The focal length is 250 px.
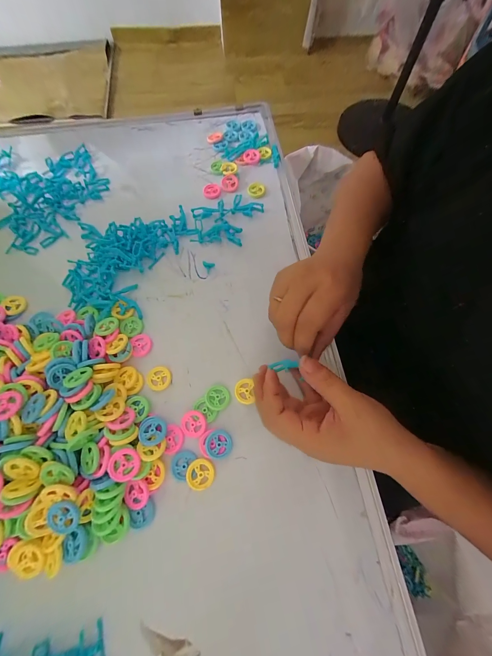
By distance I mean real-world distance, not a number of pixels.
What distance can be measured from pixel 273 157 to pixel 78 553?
23.56 inches

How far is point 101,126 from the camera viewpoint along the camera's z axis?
49.7 cm

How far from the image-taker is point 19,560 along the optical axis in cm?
23.8

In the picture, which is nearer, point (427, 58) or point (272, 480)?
point (272, 480)

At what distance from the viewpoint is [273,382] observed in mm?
238

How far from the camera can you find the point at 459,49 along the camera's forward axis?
117.9 cm

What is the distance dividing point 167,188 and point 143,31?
173.5cm

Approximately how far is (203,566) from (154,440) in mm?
154

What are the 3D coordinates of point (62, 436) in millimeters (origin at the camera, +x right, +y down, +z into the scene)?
(-195, 115, 266)

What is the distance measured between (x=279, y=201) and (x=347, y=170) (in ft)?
1.350

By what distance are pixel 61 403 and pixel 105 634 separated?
0.710ft

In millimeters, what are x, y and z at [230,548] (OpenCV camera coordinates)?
(-18, 260, 295)

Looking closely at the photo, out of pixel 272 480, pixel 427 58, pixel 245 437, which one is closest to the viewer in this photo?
pixel 272 480

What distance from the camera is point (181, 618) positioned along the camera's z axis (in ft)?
0.796

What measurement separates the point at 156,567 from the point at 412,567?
67.0cm

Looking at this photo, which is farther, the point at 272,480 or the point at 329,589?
the point at 272,480

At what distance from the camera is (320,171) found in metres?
0.686

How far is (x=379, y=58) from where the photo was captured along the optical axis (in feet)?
4.640

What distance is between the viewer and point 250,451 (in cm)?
37.9

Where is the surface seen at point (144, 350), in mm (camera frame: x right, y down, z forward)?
(-132, 30, 326)

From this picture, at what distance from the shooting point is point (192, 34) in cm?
148.5

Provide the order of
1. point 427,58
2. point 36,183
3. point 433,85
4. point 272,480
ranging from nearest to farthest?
point 272,480 → point 36,183 → point 427,58 → point 433,85

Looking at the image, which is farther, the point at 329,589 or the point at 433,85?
the point at 433,85
